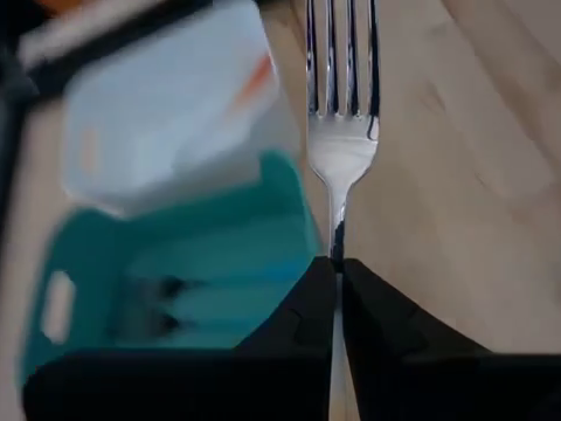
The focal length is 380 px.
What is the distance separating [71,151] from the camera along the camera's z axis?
1.113 feet

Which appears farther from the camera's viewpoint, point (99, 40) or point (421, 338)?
point (99, 40)

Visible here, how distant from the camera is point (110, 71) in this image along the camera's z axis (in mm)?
372

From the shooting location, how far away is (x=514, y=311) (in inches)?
8.87

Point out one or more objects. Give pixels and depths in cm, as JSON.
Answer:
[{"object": "silver fork", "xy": [343, 145], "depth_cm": 10.7}]

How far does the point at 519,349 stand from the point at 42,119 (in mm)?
585

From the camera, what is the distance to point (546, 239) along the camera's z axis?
0.775 feet

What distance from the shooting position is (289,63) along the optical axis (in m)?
0.40

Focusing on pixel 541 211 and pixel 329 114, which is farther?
pixel 541 211

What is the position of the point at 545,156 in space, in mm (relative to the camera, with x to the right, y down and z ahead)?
(193, -40, 259)

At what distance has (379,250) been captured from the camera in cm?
27.5

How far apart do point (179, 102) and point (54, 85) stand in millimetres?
239

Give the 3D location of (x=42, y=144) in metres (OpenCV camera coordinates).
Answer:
(-0.297, -0.083, 0.495)

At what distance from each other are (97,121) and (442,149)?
316mm

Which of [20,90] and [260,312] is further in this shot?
[20,90]

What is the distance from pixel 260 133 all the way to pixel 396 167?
0.11 m

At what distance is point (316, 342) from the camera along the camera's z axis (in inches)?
2.36

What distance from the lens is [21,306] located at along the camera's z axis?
1.254 feet
